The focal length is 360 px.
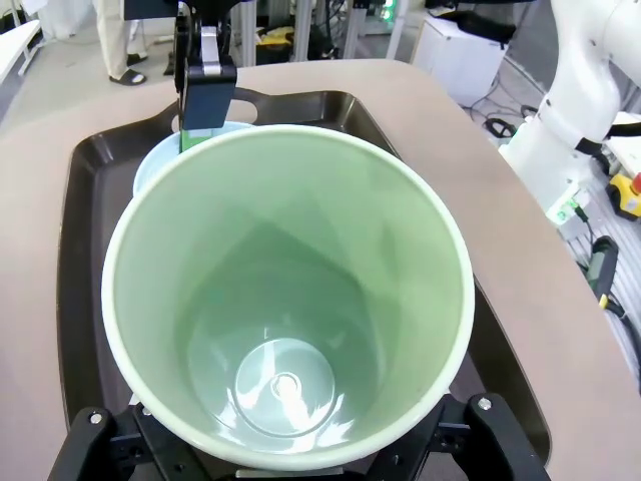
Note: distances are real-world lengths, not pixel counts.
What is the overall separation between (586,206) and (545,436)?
0.543 m

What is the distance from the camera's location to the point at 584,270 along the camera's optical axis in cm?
48.3

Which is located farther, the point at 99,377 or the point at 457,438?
the point at 99,377

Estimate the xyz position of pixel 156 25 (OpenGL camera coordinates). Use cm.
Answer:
(-123.0, 175.3, -230.2)

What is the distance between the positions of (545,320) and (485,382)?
0.303 ft

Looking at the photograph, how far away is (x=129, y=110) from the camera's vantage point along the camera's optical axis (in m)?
0.356

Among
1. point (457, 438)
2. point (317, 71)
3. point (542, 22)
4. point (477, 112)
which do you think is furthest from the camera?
point (542, 22)

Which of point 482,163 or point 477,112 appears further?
point 477,112

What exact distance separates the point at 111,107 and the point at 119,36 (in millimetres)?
1816

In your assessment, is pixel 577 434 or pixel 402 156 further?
pixel 402 156

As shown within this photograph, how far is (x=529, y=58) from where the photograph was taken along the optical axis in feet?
8.075

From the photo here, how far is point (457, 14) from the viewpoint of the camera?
160.9cm

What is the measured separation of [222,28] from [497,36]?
209.4cm

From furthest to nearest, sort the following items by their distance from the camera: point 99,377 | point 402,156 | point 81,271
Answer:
point 402,156, point 81,271, point 99,377

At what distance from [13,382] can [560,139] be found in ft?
2.188

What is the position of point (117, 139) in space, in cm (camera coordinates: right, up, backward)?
(-18.5, 10.3, -30.0)

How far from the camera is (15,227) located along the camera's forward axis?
259 mm

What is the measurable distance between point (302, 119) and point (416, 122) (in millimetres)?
133

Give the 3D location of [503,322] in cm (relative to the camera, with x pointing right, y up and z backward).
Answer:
(15.3, -6.0, -26.2)

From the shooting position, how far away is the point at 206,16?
172 mm

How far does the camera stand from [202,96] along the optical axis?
0.185m

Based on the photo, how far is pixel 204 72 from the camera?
0.174 m

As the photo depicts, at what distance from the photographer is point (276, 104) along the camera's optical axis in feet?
1.127
